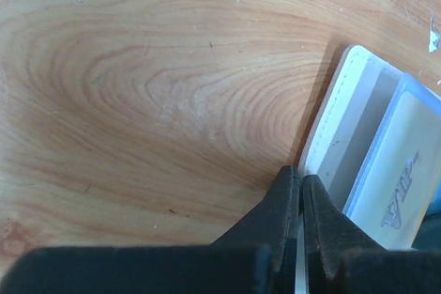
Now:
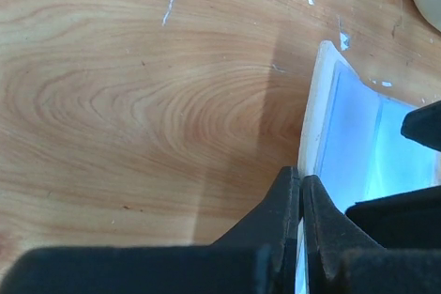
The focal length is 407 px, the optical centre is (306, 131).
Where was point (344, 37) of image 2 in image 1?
[435, 36]
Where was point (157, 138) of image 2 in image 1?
[215, 134]
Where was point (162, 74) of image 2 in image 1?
[231, 60]
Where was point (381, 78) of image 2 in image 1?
out of view
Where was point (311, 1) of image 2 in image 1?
out of view
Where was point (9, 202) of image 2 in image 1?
[42, 194]
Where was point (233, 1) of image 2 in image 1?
out of view
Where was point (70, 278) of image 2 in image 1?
on the gripper
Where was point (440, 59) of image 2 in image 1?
out of view
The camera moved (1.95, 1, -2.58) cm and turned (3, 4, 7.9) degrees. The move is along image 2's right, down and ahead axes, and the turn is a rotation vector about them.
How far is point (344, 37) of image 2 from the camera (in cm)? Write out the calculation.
In image 1: (435, 36)
Lens distortion: small
Corrected for the turn = (435, 36) rotated by (-3, -4, -7.9) degrees = (391, 45)
Shift in x = 391 - 344 = 47 px
Pixels from centre = 391 - 306 = 85 px
Depth = (focal length * move right - pixels from centre * move ahead) / shift = (407 * 1.95 - 85 * (-2.58)) / 47 = (793.65 - (-219.3)) / 47 = 1012.95 / 47 = 21.6 cm
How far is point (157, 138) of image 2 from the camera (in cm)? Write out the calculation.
In image 1: (215, 134)
Lens distortion: small
Corrected for the turn = (215, 134) rotated by (-3, -4, -7.9) degrees = (187, 170)
Shift in y = 170 - 138 = 32 px
Pixels from centre = 170 - 131 = 39 px
Depth = (focal length * move down - pixels from centre * move ahead) / shift = (407 * 1 - 39 * (-2.58)) / 32 = (407 - (-100.62)) / 32 = 507.62 / 32 = 15.9 cm
